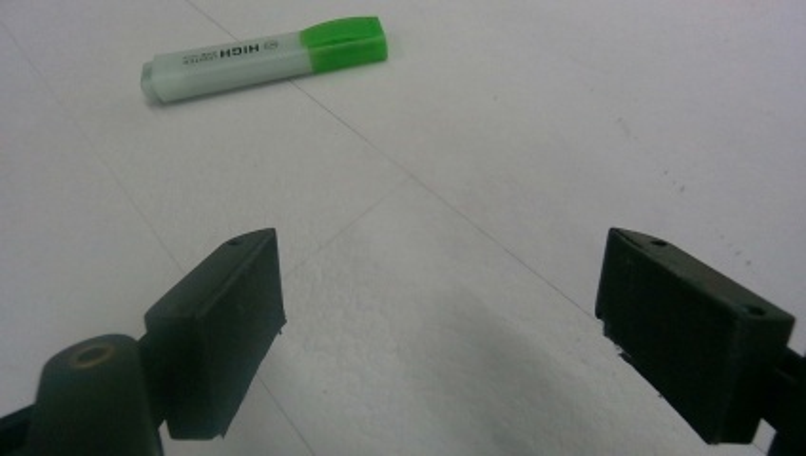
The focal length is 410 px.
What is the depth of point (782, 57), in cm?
20.3
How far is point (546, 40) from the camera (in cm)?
21.8
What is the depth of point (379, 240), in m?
0.160
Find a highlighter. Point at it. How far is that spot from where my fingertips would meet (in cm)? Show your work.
Where the fingertips would meet: pixel (434, 251), depth ≈ 11.2 cm
Highlighter: pixel (267, 59), depth ≈ 20.1 cm
Forward = object depth − fingertip depth = 20.1 − 11.2 = 8.9 cm
Right of the fingertips ≈ -7.5 cm
Down from the fingertips ≈ -8.9 cm
Straight-line distance = √(forward² + right² + down²) = √(8.9² + (-7.5)² + (-8.9)²) = 14.7 cm
